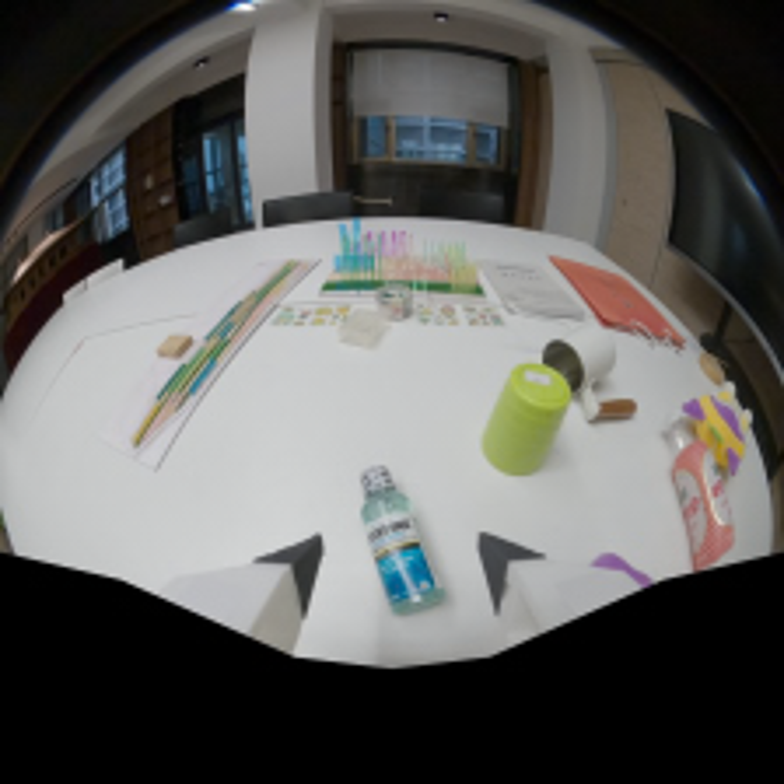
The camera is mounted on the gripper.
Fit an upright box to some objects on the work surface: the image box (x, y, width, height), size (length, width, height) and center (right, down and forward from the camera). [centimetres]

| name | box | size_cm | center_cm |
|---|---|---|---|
| green cylindrical container | [483, 364, 87, 112] | [5.9, 5.5, 9.1] | [11.4, 3.1, 25.6] |

